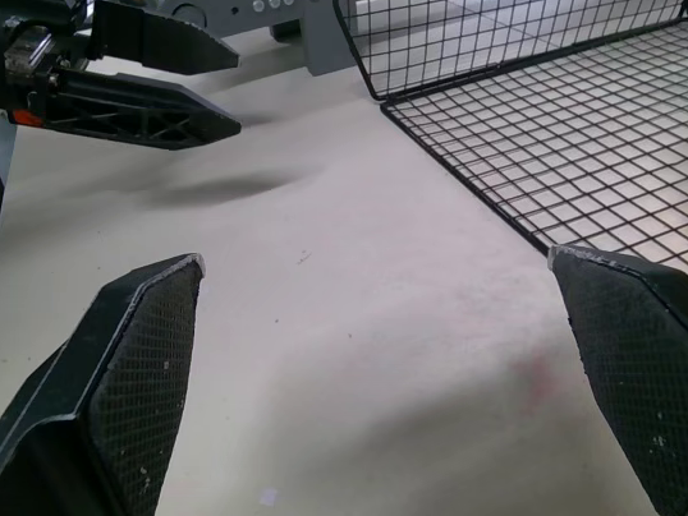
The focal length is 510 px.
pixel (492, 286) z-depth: 200 millimeters.
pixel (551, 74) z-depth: 332 millimeters.
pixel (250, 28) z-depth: 335 millimeters.
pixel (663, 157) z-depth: 251 millimeters.
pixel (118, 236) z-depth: 247 millimeters.
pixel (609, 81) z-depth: 318 millimeters.
